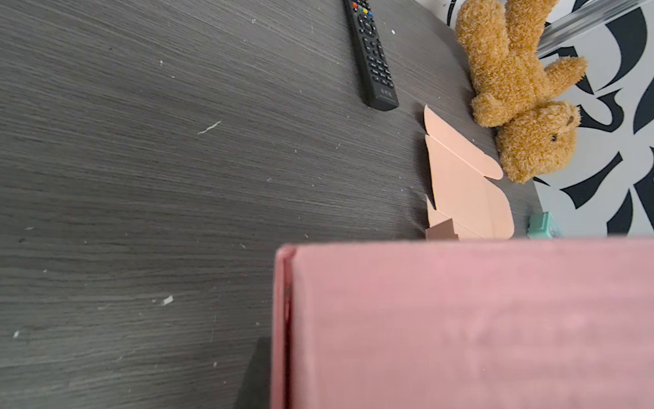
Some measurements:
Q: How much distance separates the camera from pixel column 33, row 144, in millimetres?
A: 181 millimetres.
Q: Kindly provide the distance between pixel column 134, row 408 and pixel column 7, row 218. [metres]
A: approx 0.113 metres
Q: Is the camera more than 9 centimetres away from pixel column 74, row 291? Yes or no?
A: Yes
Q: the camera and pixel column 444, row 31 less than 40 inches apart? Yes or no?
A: Yes
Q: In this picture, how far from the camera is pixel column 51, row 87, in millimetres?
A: 192 millimetres, roughly.
